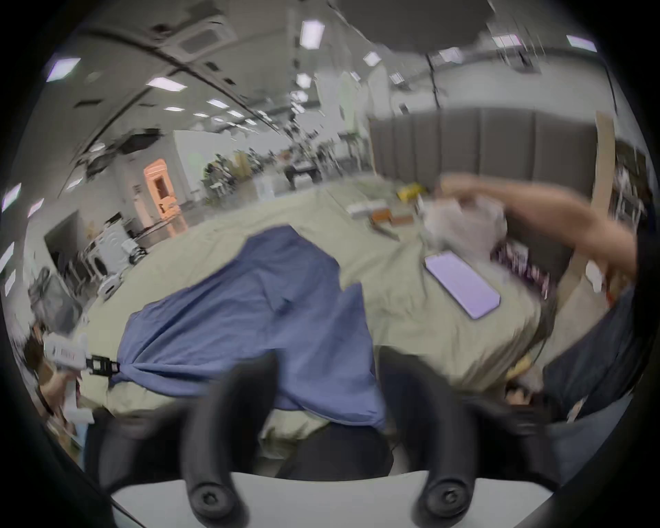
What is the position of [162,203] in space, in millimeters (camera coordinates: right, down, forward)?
(-6040, -2208, 5119)

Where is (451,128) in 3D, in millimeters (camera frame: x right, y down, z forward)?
(358, -404, 411)

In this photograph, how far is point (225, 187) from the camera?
4971 mm

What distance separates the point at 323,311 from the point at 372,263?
149 millimetres

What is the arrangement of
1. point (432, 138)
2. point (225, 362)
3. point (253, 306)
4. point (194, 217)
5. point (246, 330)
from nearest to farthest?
point (225, 362) → point (246, 330) → point (253, 306) → point (432, 138) → point (194, 217)

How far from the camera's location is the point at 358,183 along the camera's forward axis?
93.2 centimetres

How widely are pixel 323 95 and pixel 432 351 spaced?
631.4cm

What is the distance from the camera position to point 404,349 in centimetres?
23.5

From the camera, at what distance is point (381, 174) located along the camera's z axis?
100.4 centimetres

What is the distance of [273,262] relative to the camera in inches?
18.30

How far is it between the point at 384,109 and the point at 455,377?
3.065 meters

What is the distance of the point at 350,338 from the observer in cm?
26.6

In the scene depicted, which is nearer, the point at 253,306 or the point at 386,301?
the point at 386,301

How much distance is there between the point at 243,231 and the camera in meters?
0.709

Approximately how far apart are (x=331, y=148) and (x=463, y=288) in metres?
4.586

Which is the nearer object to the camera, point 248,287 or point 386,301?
point 386,301

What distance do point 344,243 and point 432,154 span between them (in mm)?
456

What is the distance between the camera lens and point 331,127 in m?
4.662

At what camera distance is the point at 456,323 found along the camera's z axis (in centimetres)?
24.5

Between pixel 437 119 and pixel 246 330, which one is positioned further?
pixel 437 119

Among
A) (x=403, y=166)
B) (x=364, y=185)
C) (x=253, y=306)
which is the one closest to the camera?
(x=253, y=306)

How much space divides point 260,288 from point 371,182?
2.488 ft

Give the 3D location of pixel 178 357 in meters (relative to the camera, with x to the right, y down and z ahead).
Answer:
(-0.287, 0.177, 0.270)
